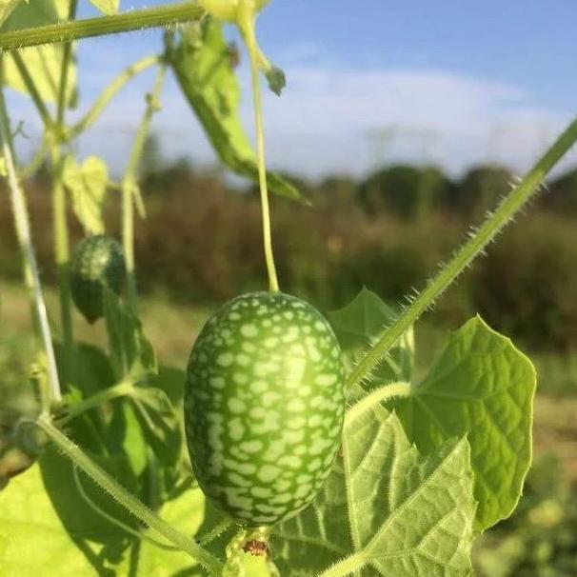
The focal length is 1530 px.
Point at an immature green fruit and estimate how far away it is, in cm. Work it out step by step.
Location: (265, 407)
Edges: (257, 525), (270, 294)
Apparent span = √((270 − 257)² + (525 − 294)²) = 231 px
Physical span ≈ 2.6 cm
Depth = focal length × physical span ÷ apparent span = 1530 × 2.6 ÷ 231 = 17.2 cm
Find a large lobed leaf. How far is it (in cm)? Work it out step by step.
Location: (460, 400)
Edges: (361, 291), (527, 470)
Apparent span = √((527 − 361)² + (470 − 291)²) = 244 px
Physical span ≈ 3.3 cm
Depth = focal length × physical span ÷ apparent span = 1530 × 3.3 ÷ 244 = 20.7 cm
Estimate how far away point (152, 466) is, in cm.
22.3
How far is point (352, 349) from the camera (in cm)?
21.4
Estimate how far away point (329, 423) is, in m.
0.175
